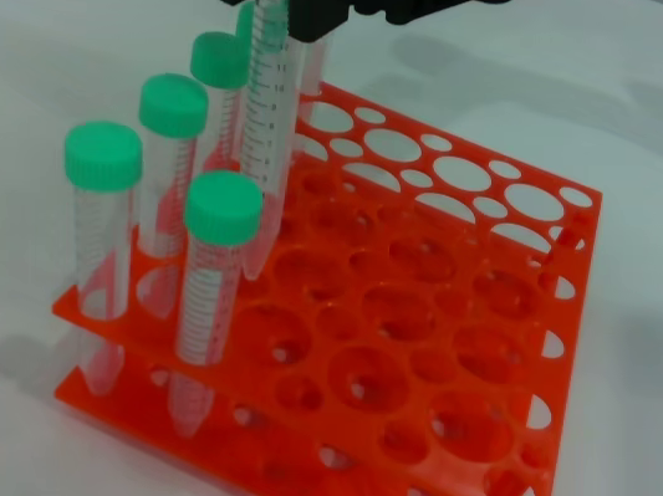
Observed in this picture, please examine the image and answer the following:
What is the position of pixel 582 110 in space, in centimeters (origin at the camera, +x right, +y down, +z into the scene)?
(18.4, -10.1, 56.5)

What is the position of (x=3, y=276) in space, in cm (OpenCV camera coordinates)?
(-13.6, 1.2, 31.4)

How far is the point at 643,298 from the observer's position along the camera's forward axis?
41.3 centimetres

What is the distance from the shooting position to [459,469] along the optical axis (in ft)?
0.76

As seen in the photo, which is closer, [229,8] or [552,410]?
[552,410]

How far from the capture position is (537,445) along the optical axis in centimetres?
24.4

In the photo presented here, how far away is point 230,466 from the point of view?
0.27 m

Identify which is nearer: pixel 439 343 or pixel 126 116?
pixel 439 343

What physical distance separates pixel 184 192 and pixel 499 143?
29.5 centimetres

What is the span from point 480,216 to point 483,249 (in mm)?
19

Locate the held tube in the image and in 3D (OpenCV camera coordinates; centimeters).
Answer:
[207,277], at (-3.6, 0.9, 21.7)

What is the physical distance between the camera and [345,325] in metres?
0.27

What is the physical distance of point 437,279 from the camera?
311 mm

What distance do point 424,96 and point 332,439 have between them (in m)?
0.34

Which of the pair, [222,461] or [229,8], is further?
[229,8]

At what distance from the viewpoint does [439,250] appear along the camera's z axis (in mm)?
315

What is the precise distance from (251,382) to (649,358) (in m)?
0.23

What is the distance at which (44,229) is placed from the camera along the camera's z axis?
1.112 feet
